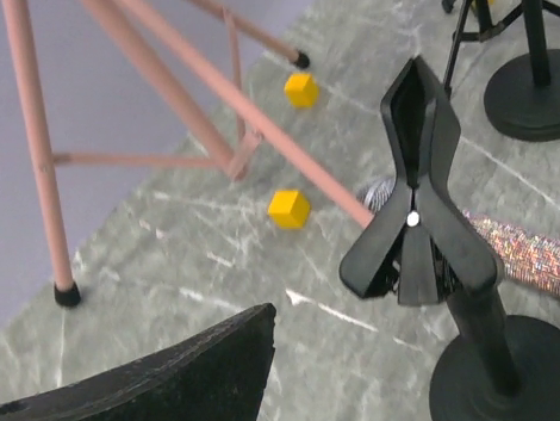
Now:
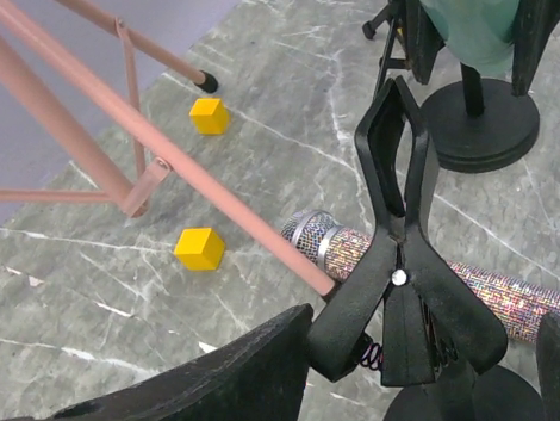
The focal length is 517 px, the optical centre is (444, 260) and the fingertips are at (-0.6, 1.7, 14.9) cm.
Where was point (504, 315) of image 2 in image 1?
[549, 274]
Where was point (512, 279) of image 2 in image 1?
out of view
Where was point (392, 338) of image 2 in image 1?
[407, 268]
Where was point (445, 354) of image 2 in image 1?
[453, 285]
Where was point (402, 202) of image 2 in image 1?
[419, 157]
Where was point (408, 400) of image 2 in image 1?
[458, 347]
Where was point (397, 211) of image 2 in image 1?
[415, 165]
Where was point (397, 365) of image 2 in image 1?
[413, 290]
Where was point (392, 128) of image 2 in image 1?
[416, 97]
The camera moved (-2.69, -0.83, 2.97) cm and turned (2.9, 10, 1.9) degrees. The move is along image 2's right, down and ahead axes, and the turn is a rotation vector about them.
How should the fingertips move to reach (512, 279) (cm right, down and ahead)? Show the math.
In image 1: out of view, so can't triangulate
Estimated depth ≈ 34.6 cm
Right of the camera = (x − centre x) × depth ÷ focal length = (512 − 444) × 34.6 ÷ 517 = 4.6 cm
Down from the camera = (y − centre y) × depth ÷ focal length = (279 − 260) × 34.6 ÷ 517 = 1.3 cm
Offset = (right, down, depth) − fingertips = (4.6, 1.3, 34.6) − (-0.6, 1.7, 14.9) = (5.2, -0.4, 19.7) cm
Between the fingers? no
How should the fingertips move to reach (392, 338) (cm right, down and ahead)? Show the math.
In image 1: (407, 268)
Lens distortion: small
With the camera's turn undone = (407, 268) rotated by (-2.9, -10, -1.9) degrees = (315, 298)
Parallax in x = 315 − 392 = -77 px
Pixels from centre = 315 − 444 = -129 px
Depth = (focal length × move right − pixels from centre × move ahead) ÷ parallax = (517 × (-2.69) − (-129) × 2.97) ÷ (-77) = (-1390.73 − (-383.13)) ÷ (-77) = -1007.6 ÷ (-77) = 13.1 cm
Right of the camera = (x − centre x) × depth ÷ focal length = (392 − 444) × 13.1 ÷ 517 = -1.3 cm
Down from the camera = (y − centre y) × depth ÷ focal length = (338 − 260) × 13.1 ÷ 517 = 2.0 cm
Offset = (right, down, depth) − fingertips = (-1.3, 2.0, 13.1) − (-0.6, 1.7, 14.9) = (-0.7, 0.3, -1.8) cm
Between the fingers? maybe
